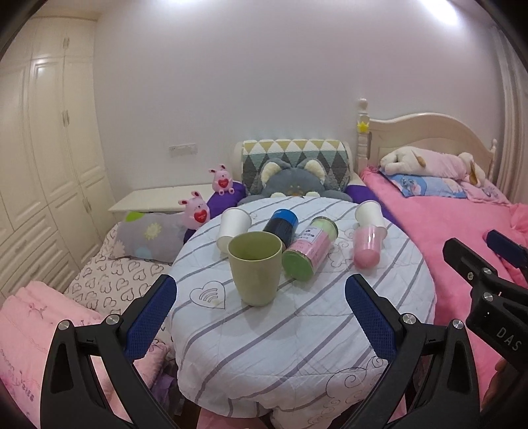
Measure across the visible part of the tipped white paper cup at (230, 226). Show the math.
Physical size ~ 9.8 cm
Opposite edges: (216, 244), (244, 210)
Size in the image = sqrt((244 - 216)**2 + (244 - 210)**2) = 44 px
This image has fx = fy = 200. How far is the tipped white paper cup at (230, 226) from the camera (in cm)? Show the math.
Depth = focal length * physical size / size in the image = 200 * 9.8 / 44 = 44.5 cm
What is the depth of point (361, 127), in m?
1.09
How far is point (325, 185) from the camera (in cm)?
107.5
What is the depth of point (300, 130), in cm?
123.1
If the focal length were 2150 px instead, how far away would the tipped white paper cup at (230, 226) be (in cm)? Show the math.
Depth = focal length * physical size / size in the image = 2150 * 9.8 / 44 = 478.9 cm
